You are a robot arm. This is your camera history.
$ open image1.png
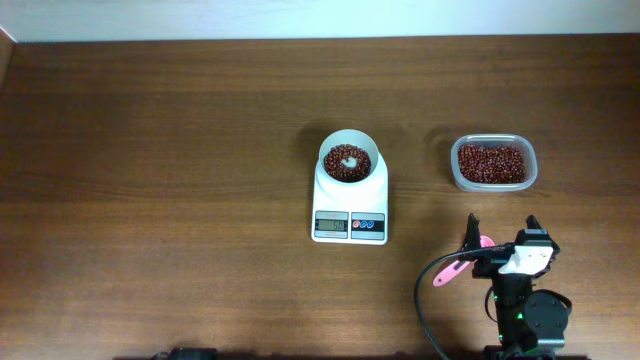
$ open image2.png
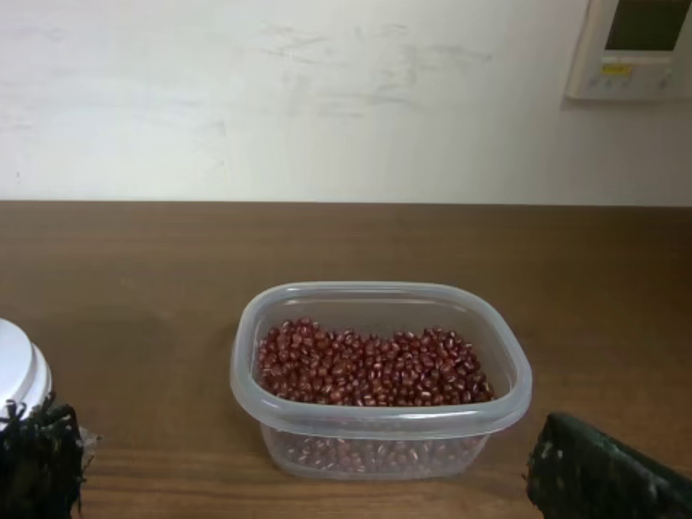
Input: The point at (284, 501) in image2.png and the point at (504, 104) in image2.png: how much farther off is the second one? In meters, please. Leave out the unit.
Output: 0.331
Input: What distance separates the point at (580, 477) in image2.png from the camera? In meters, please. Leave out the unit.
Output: 0.083
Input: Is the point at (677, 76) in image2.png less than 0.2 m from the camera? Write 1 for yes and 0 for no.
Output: 0
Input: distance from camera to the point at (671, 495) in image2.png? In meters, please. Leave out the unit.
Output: 0.065
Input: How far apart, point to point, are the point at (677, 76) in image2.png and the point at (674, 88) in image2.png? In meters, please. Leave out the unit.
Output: 0.014
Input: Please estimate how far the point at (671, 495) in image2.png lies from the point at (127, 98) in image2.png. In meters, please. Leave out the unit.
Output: 0.608
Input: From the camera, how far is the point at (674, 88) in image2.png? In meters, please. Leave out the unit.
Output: 0.594
